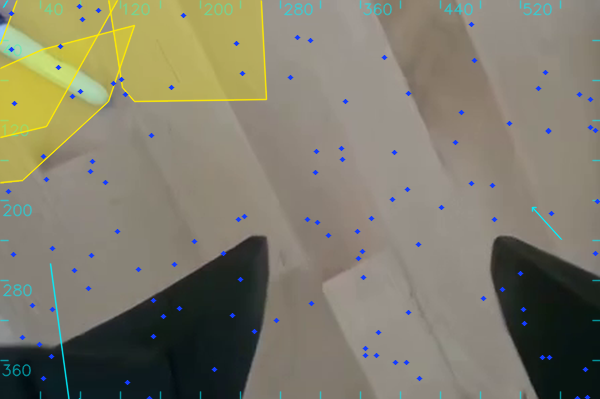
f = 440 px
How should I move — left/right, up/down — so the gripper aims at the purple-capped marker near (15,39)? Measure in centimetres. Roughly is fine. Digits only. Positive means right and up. [-16, 5]
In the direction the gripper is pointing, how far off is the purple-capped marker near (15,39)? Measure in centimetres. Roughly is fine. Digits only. 11
